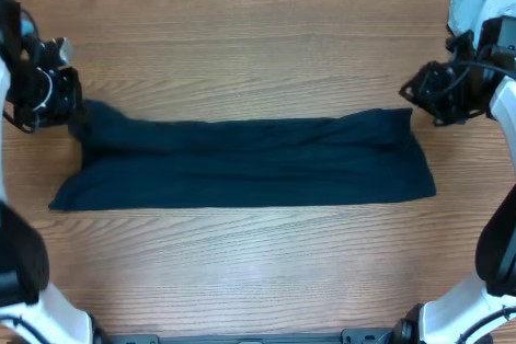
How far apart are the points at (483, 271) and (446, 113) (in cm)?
34.7
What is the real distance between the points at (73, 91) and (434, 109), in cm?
54.4
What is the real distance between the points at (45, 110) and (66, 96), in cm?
3.3
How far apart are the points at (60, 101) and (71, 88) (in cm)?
2.4
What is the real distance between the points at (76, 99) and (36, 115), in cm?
6.6
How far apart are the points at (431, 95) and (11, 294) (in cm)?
64.3
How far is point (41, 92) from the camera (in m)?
0.663
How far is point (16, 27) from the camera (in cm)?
64.4
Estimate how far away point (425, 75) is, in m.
0.774
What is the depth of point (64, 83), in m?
0.703
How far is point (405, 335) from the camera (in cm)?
69.8
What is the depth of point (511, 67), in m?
0.602
